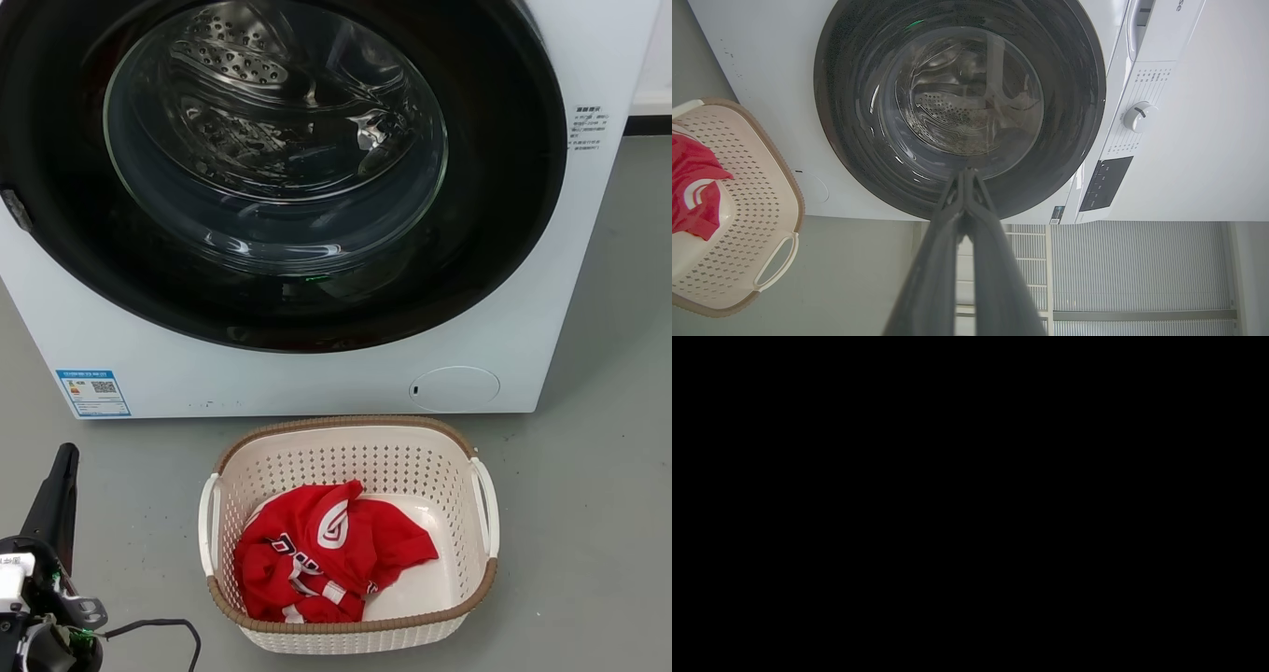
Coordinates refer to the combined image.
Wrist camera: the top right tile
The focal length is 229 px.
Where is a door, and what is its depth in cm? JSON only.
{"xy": [849, 93], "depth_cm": 39.4}
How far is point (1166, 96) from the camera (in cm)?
41.9
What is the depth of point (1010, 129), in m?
0.472
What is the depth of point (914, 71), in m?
0.434
